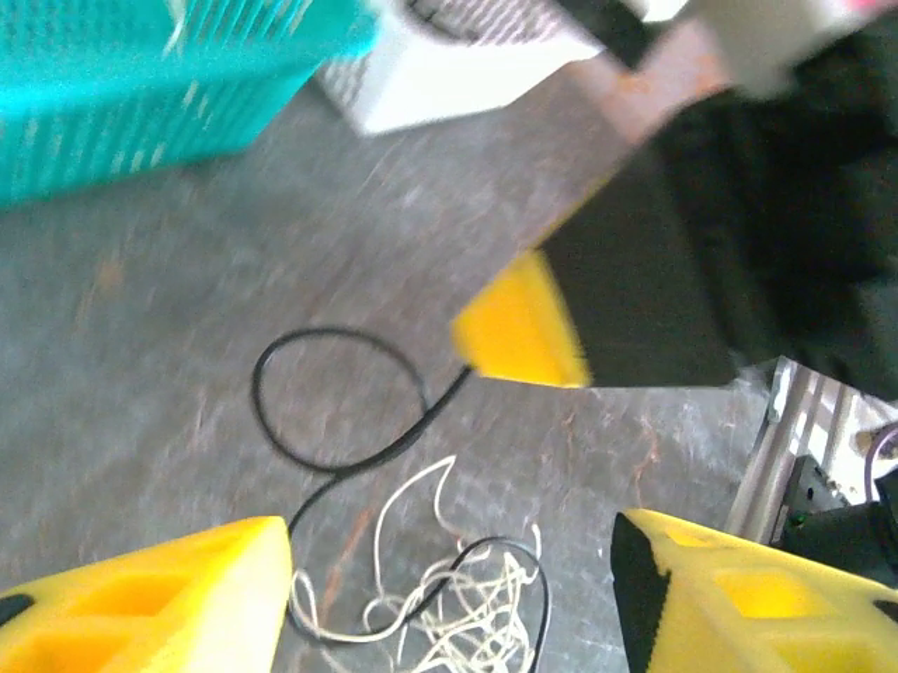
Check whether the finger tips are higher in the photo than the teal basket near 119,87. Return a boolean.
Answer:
false
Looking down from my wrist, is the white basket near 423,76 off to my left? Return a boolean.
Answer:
true
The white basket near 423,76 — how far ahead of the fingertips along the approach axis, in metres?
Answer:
around 0.300 m
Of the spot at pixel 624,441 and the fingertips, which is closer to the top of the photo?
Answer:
the spot at pixel 624,441
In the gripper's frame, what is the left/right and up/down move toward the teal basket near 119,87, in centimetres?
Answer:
left: 11.2 cm, up: 6.8 cm
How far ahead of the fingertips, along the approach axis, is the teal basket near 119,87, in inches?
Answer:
around 5.2 in
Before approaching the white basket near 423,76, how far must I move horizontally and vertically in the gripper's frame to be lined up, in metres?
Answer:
left: 0.017 m, up: 0.070 m
